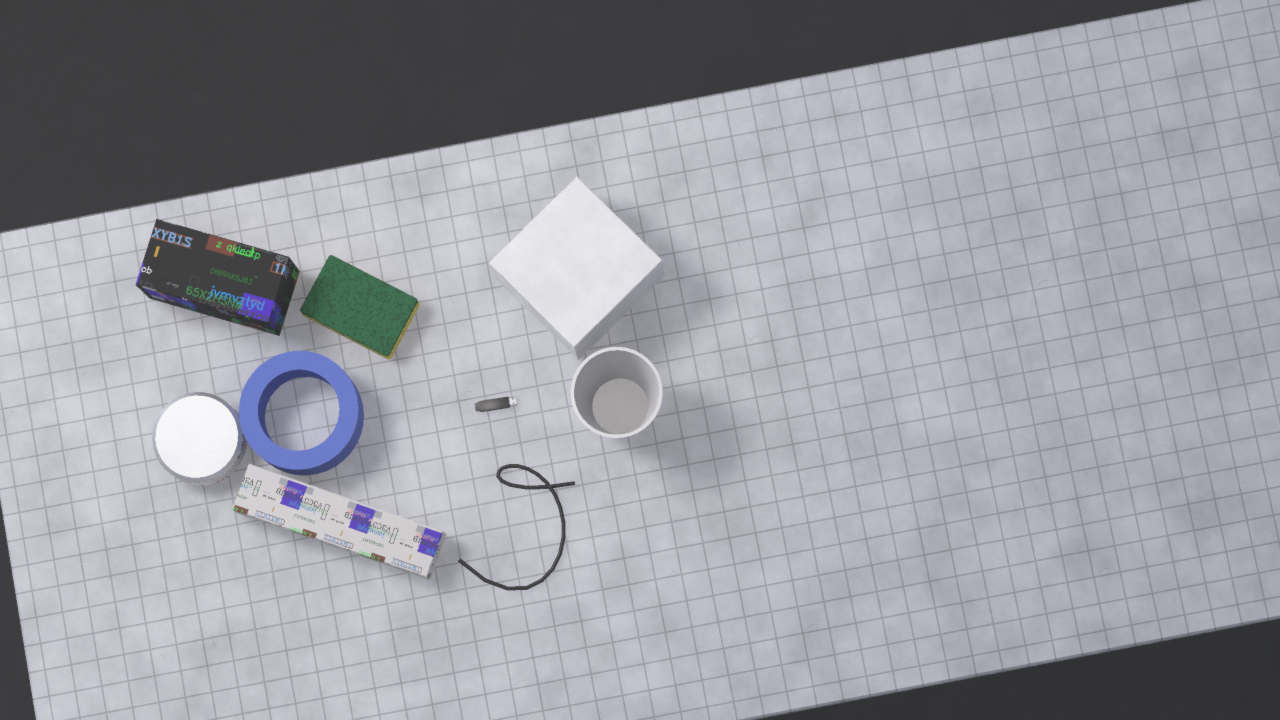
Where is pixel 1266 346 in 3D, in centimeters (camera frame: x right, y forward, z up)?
(58.7, 316.2, 1.3)

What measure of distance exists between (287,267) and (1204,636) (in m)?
1.226

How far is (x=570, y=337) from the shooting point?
10.169ft

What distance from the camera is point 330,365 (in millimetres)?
3137

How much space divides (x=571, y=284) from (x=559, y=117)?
2.670 feet

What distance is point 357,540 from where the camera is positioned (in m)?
3.125

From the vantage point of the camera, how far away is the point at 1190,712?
3771mm

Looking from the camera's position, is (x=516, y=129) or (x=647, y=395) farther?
(x=516, y=129)

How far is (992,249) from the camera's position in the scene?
3183 mm

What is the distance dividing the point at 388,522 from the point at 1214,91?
34.64 inches

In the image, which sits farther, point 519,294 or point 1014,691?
point 1014,691

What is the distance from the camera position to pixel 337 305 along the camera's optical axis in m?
3.168

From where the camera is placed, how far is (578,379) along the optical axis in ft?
10.124

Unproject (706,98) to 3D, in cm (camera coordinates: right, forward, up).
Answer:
(6.3, 321.3, 24.9)

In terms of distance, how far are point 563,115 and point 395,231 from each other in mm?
723

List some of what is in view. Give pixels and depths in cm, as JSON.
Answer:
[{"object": "sponge", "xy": [360, 307], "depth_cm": 316.7}, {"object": "plug", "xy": [495, 404], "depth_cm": 317.0}]

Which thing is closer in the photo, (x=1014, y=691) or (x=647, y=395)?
(x=647, y=395)

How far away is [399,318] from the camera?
316.5 centimetres
